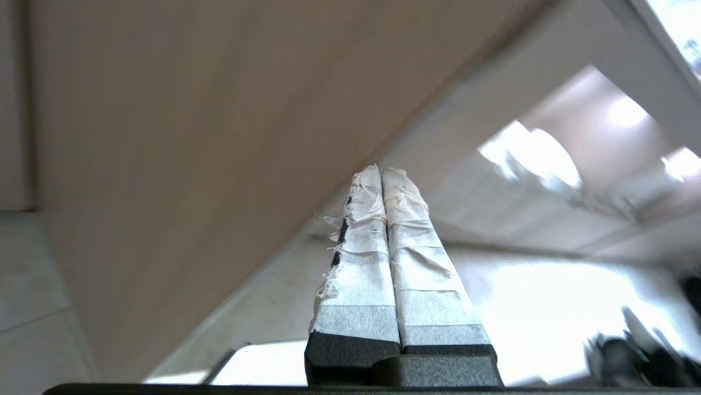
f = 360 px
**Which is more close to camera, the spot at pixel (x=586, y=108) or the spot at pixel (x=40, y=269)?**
spot at pixel (x=40, y=269)

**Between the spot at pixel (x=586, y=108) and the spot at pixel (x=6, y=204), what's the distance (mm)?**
1783

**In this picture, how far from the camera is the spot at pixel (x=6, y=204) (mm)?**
644

